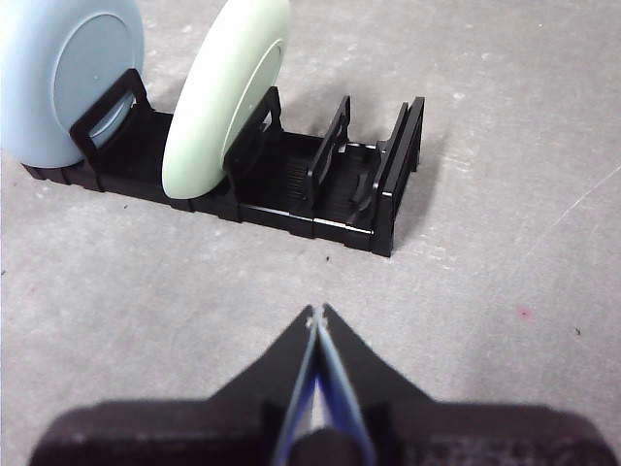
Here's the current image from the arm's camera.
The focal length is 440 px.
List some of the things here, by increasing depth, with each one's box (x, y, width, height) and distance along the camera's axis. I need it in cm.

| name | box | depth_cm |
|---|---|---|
| light green plate | [162, 0, 127, 199] | 28.7 |
| light blue plate | [0, 0, 144, 168] | 35.0 |
| black dish rack | [25, 69, 399, 187] | 41.6 |

